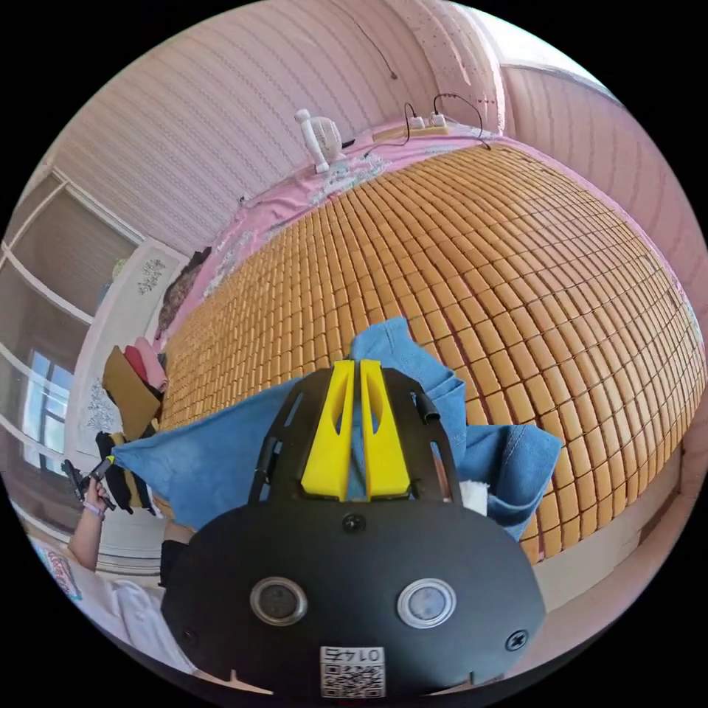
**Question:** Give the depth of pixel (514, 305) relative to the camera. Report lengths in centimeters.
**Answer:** 19.9 cm

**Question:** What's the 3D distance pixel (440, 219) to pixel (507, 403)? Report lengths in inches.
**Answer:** 12.5 in

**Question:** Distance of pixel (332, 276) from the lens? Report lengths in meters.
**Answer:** 0.361 m

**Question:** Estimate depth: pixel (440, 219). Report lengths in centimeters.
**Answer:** 29.8 cm

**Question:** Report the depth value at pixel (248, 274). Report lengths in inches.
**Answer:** 22.1 in

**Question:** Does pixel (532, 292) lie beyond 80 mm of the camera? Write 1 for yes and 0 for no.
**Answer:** 1

